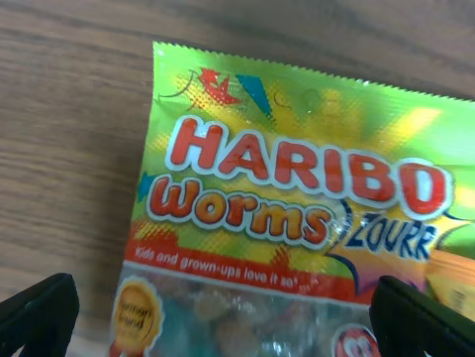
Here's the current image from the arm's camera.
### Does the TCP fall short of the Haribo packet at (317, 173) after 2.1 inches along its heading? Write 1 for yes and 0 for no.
0

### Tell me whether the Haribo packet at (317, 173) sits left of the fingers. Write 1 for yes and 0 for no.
0

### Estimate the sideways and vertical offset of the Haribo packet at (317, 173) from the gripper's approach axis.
right 1.4 inches, then up 0.9 inches

